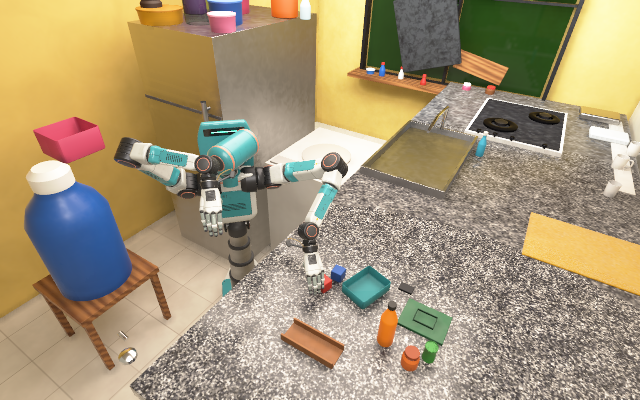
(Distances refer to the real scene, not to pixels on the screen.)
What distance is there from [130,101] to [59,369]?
1848mm

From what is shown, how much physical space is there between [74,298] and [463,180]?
2.37 metres

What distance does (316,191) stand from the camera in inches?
95.48

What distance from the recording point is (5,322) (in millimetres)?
2425

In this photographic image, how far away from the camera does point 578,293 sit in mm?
1575

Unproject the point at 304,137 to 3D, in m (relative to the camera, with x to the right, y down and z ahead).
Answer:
(-0.123, -0.497, 2.897)

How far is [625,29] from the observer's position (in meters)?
3.10

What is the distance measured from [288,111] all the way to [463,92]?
6.590 feet

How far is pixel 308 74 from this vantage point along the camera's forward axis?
279.5cm

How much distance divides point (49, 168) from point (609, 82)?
4.33 m

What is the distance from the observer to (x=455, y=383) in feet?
4.06

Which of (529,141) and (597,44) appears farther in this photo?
(597,44)

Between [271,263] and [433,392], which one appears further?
[271,263]

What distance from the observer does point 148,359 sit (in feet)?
7.34

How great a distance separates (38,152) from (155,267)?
1.07m

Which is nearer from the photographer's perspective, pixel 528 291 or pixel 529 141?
pixel 528 291

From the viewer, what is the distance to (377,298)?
1511 mm

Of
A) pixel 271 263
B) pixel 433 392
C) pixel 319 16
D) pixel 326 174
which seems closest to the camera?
pixel 433 392

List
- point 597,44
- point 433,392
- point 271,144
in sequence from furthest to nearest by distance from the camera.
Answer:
point 597,44, point 271,144, point 433,392

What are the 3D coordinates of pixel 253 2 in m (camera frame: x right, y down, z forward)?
(-0.637, -1.891, 3.487)

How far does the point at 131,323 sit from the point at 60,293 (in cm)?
54.2

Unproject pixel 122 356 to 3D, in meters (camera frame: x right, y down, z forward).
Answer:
(-0.653, 0.518, 1.205)

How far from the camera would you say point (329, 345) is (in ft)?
4.38
